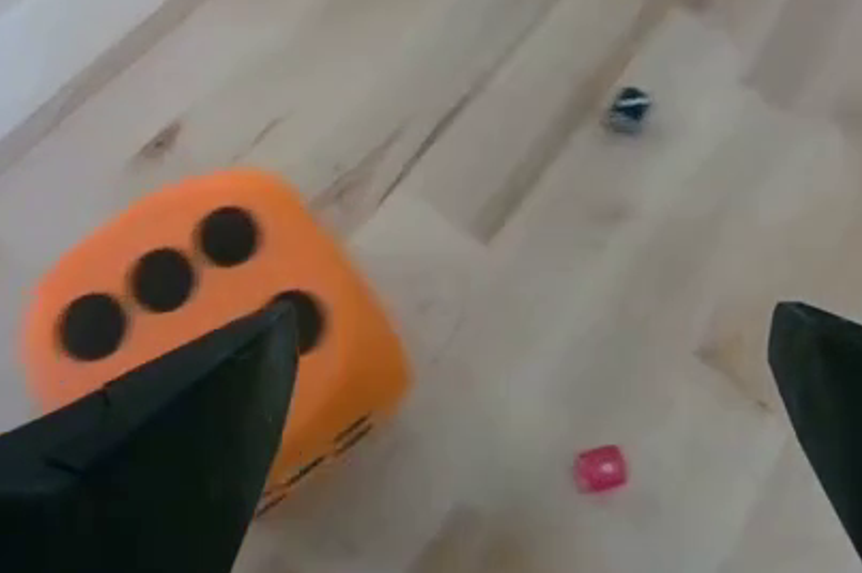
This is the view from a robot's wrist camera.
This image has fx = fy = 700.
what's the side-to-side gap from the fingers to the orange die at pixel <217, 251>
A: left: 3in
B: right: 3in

A: left: 3in

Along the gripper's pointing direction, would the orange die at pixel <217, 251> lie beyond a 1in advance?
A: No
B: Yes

B: Yes

